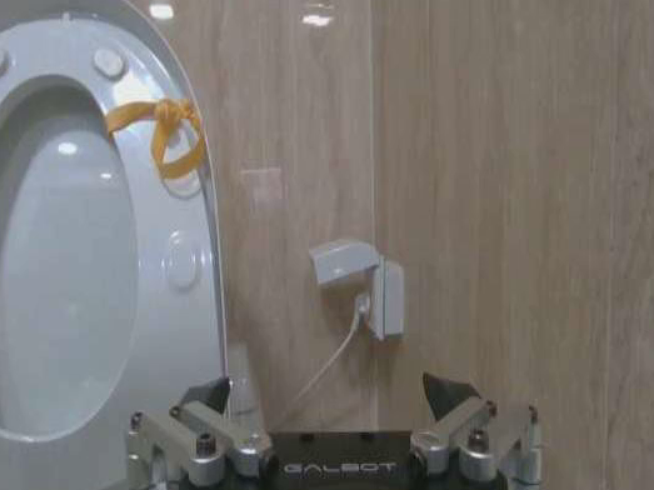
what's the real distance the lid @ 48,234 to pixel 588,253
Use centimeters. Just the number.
54.9
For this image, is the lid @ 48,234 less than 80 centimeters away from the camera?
Yep.
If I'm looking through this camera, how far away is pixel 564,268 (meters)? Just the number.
0.384
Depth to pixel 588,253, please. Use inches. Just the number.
14.0
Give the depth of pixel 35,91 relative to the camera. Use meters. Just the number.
0.439
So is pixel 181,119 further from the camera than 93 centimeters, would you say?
Nope.
